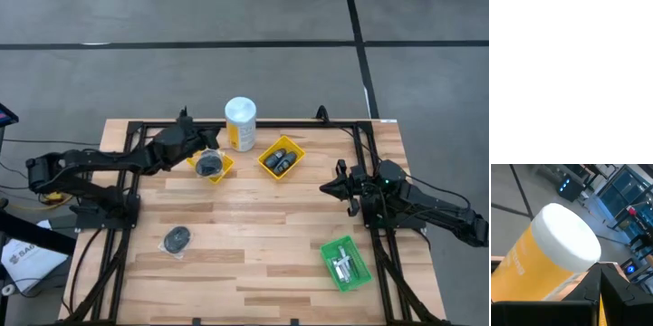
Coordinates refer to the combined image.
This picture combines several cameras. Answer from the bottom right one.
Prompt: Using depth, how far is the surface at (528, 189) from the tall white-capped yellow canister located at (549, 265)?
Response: 2.67 m

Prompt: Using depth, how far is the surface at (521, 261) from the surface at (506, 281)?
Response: 0.05 m

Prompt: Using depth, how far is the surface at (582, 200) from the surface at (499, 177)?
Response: 2.38 m

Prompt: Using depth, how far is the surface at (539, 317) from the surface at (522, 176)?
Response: 3.13 m

